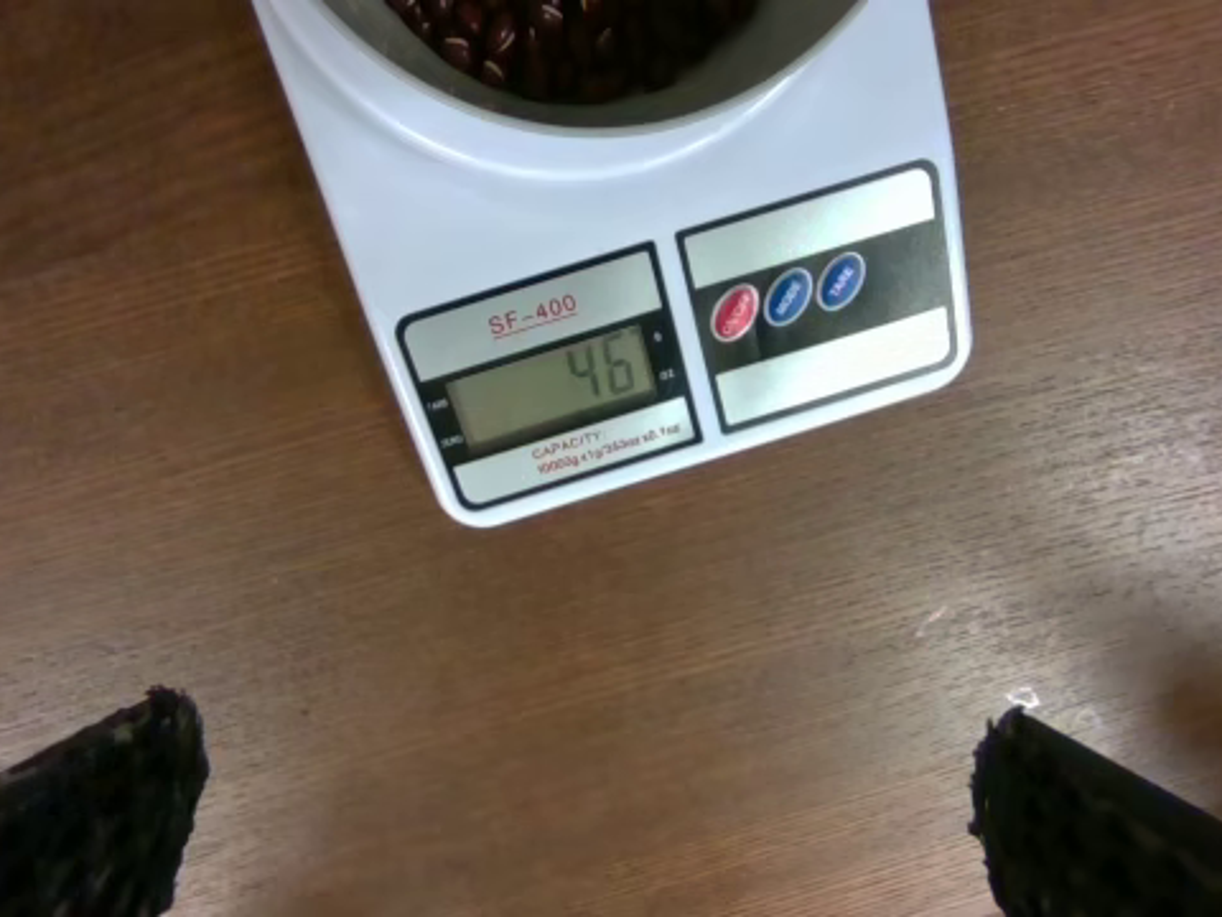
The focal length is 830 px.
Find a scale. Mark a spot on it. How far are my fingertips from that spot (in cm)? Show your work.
Where the fingertips would meet: at (597, 753), depth ≈ 9.5 cm
Scale: at (362, 217), depth ≈ 19.9 cm
Ahead = object depth - fingertip depth = 19.9 - 9.5 = 10.4 cm
Right of the fingertips ≈ -5.8 cm
Down from the fingertips ≈ -9.2 cm
Total distance = √(ahead² + right² + down²) = √(10.4² + (-5.8)² + (-9.2)²) = 15.0 cm
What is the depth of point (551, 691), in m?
0.259
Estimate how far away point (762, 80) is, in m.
0.143
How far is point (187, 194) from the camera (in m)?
0.215
